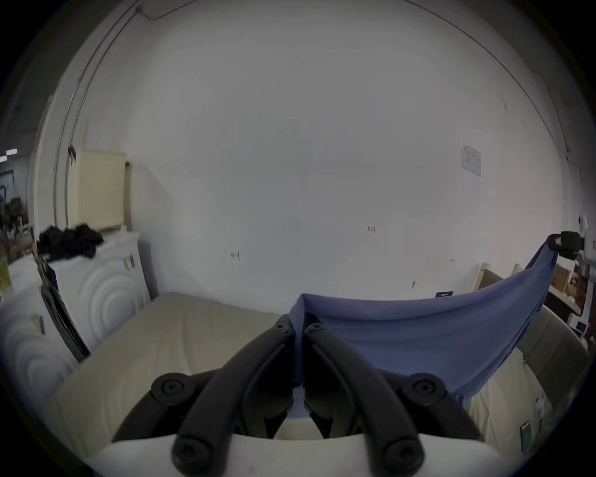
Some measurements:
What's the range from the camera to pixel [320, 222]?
80.3 cm

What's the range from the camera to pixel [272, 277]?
87.8 cm

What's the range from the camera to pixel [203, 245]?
86.0 cm

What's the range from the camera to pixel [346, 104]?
65.9 cm

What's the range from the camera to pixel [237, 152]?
74.1 cm

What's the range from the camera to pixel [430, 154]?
68.3 cm

